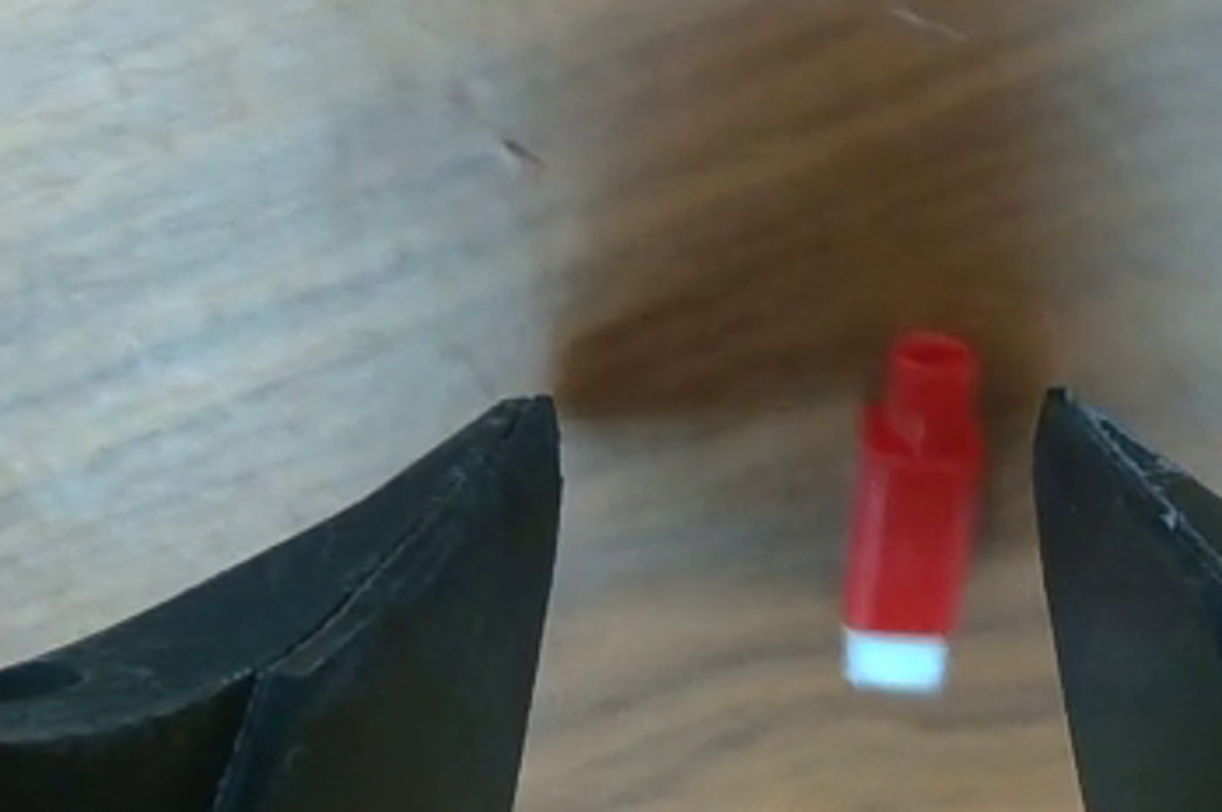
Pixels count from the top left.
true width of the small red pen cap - 0.013 m
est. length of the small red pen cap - 0.042 m
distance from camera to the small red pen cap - 0.150 m
